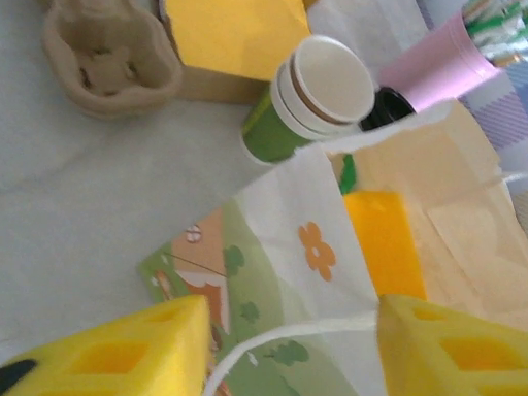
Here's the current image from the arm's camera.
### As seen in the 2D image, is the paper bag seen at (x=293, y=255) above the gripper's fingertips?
Yes.

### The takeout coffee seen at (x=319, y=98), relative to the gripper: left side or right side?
Right, no doubt.

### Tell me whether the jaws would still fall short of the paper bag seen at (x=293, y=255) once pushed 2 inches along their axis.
Yes.

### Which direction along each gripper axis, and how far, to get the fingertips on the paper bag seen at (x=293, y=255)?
Move the gripper 0.1 inches right, 1.7 inches down and 3.0 inches forward.

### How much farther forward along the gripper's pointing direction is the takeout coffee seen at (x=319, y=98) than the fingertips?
Approx. 10.4 inches.

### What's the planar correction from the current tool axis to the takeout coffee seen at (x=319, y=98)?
Move 1.0 inches right and 1.2 inches down.

